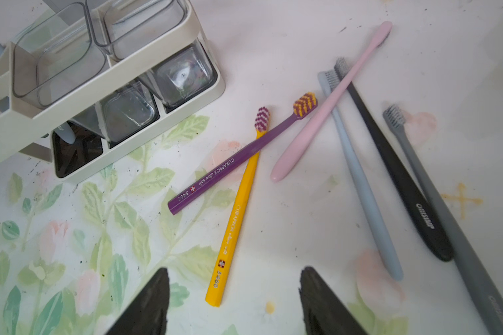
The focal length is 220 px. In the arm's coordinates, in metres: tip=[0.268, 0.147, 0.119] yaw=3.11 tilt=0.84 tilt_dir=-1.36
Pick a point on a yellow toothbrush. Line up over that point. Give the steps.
Yellow toothbrush: pixel (231, 227)
Where the gripper would land: (268, 255)
Gap right in the picture: about -0.032 m
Gap up in the picture: about 0.021 m
Picture right, in the arm's axes = (cos(yaw), sin(yaw)) = (cos(3.11), sin(3.11)) = (-1.000, 0.032)
Picture up, in the arm's axes = (-sin(yaw), cos(yaw)) = (-0.032, -1.000)
Move = gap right * picture right + gap up * picture up = -0.032 * (-1.000, 0.032) + 0.021 * (-0.032, -1.000) = (0.031, -0.022) m
Target = tip + move = (0.268, 0.147) + (0.031, -0.022) = (0.299, 0.125) m
Distance to move = sqrt(0.031^2 + (-0.022)^2) = 0.038 m
Lined up to begin with (within 0.02 m)? 0.038 >= 0.02, so no
